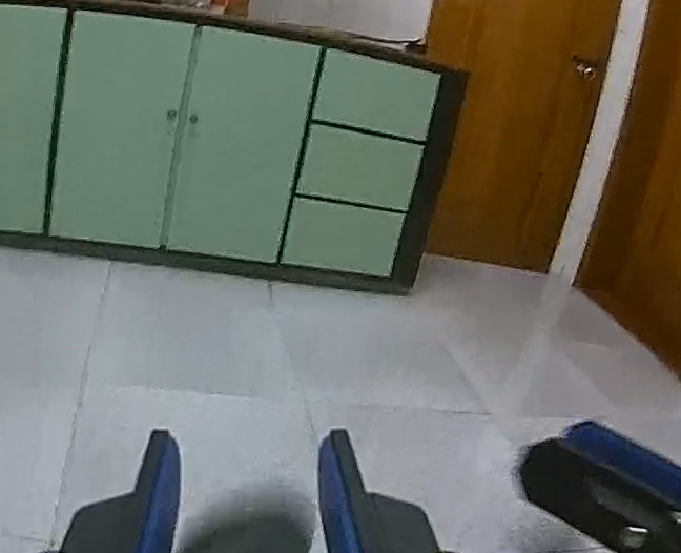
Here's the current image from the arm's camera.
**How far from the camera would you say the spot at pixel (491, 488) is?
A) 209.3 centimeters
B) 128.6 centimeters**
B) 128.6 centimeters

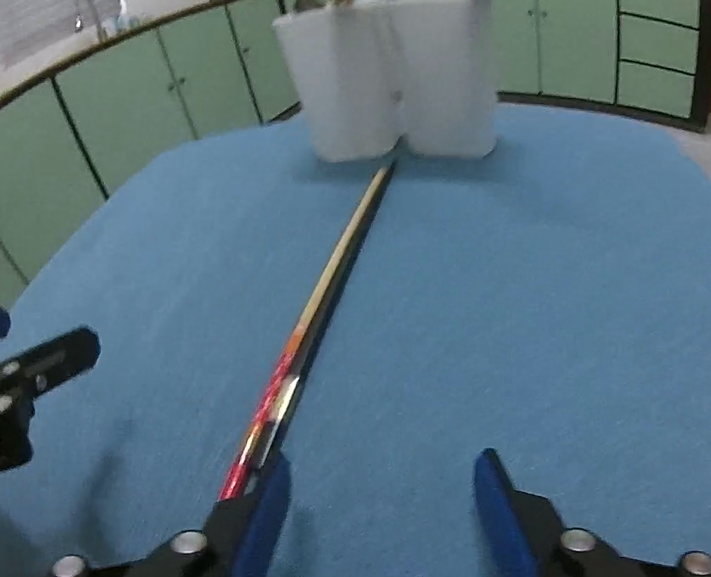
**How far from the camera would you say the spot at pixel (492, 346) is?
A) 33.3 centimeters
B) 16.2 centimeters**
B) 16.2 centimeters

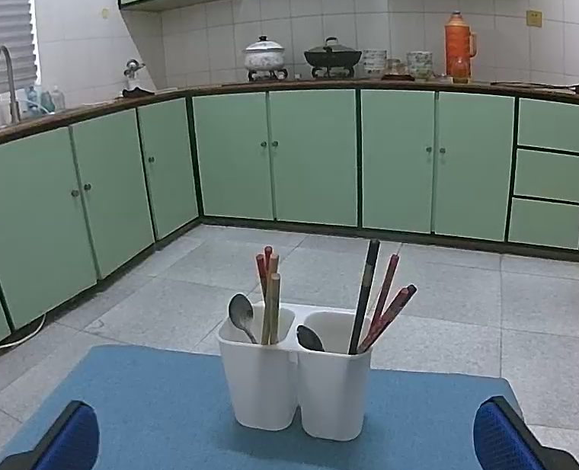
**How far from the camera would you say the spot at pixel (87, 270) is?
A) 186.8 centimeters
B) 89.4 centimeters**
A) 186.8 centimeters

